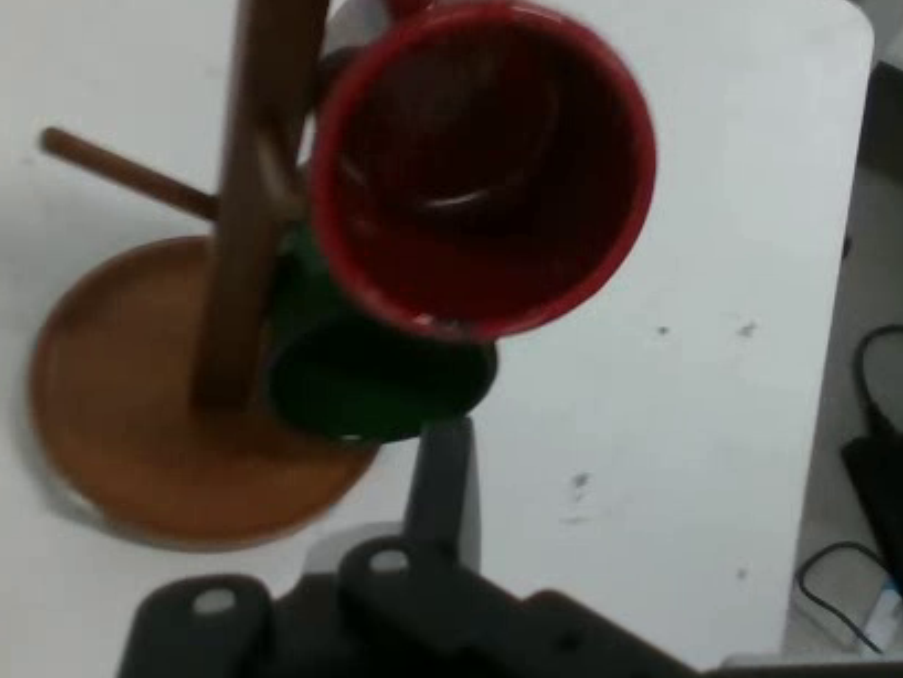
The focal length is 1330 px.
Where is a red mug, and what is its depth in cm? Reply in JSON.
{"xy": [480, 171], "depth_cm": 45.9}
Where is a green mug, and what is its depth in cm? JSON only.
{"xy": [347, 378], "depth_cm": 52.8}
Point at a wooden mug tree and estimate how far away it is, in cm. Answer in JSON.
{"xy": [151, 414], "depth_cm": 55.0}
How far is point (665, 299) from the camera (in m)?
0.683
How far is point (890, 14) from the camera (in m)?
1.376
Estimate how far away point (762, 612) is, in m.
0.597
